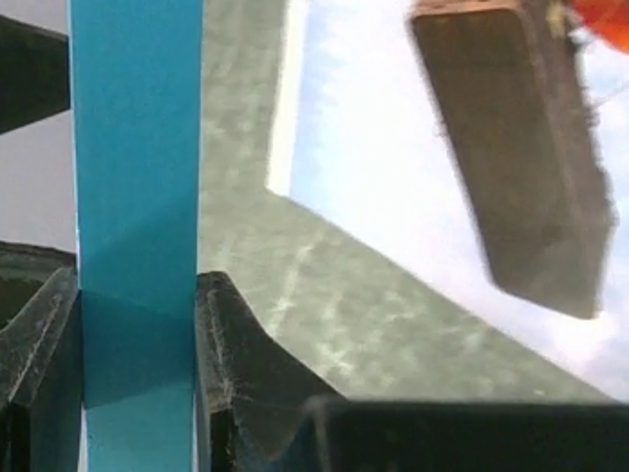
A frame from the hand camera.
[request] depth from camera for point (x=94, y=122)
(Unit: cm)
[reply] 11.6 centimetres
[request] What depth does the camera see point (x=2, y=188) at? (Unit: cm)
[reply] 59.9 centimetres
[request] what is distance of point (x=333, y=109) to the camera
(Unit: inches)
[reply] 20.5 inches
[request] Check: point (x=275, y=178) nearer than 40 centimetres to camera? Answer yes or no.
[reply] no
